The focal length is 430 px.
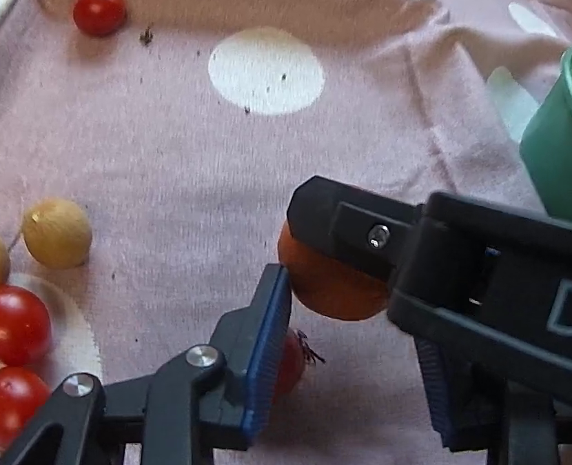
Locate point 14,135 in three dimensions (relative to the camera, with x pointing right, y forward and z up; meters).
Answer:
(-0.129, 0.164, 0.039)

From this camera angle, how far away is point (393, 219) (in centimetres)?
8.9

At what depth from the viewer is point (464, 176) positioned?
0.639ft

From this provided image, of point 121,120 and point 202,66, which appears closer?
point 121,120

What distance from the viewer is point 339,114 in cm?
22.0

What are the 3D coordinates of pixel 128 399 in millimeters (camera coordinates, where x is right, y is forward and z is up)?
(-33, 78, -34)

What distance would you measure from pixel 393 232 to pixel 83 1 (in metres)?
0.210

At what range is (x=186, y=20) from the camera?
0.224 m

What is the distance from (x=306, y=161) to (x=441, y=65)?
0.110 metres

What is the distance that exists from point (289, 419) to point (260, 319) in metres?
0.067

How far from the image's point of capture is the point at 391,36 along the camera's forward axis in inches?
9.78

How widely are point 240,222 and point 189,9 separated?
14.0 centimetres

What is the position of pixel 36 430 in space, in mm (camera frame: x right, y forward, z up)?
(-47, 62, -38)

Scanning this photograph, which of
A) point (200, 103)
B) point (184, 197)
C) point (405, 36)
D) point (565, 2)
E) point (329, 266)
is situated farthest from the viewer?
point (565, 2)

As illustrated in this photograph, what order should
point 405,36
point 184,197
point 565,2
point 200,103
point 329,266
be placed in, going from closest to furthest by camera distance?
point 329,266
point 184,197
point 200,103
point 405,36
point 565,2

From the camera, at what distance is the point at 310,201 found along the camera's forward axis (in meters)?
0.109

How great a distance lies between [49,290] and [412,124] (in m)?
0.198

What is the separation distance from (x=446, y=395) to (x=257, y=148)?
15.0cm

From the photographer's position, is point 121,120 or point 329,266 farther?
point 121,120

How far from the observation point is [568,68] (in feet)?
0.562

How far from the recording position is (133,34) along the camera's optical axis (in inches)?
8.34

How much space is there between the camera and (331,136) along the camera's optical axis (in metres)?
0.211

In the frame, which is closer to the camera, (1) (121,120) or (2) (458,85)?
(1) (121,120)
